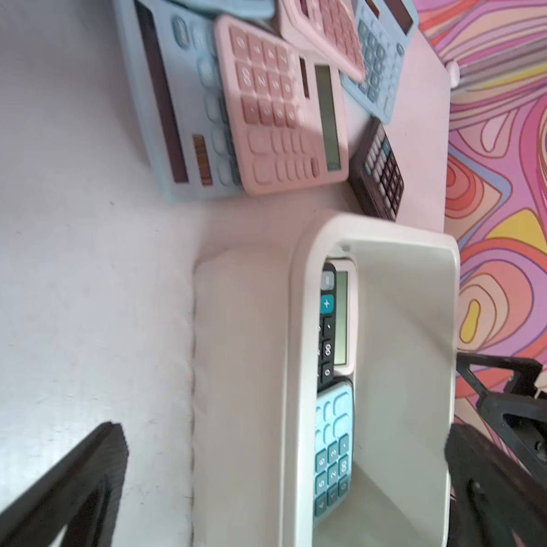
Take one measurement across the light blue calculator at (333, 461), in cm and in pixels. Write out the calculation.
Real size ~ 12.2 cm
Endpoints: (332, 510), (335, 384)
Apparent size = sqrt((335 - 332)**2 + (510 - 384)**2) = 126 px
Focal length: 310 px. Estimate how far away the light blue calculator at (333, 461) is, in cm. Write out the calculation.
Depth = focal length * real size / apparent size = 310 * 12.2 / 126 = 30.0 cm
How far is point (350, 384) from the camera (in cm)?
32.5
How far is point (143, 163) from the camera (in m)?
0.215
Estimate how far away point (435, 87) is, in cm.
59.3
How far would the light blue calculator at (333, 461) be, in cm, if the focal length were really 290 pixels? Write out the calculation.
Depth = focal length * real size / apparent size = 290 * 12.2 / 126 = 28.1 cm
